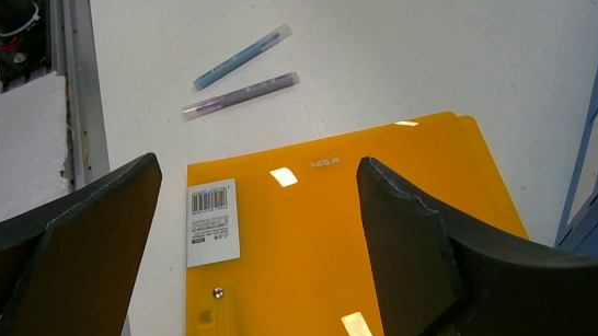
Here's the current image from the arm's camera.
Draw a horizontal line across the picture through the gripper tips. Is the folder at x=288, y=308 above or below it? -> below
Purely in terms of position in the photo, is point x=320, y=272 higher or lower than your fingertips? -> lower
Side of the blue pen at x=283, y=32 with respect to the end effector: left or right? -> right
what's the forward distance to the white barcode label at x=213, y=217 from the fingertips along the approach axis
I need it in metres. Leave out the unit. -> 0.077
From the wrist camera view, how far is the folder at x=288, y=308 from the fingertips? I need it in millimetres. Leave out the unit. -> 189
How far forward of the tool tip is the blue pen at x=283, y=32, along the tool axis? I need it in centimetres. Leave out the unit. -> 29.1
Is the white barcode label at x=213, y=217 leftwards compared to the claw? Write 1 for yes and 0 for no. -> 1
